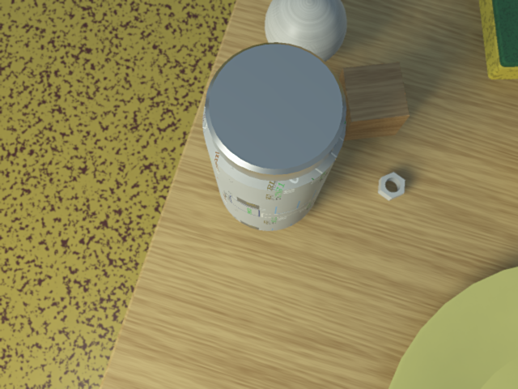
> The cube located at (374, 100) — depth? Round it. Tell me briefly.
Its depth is about 35 cm.
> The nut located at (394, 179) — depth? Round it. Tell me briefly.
Its depth is about 37 cm.
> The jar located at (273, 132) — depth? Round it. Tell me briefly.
Its depth is about 24 cm.
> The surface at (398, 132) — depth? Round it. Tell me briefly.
Its depth is about 39 cm.
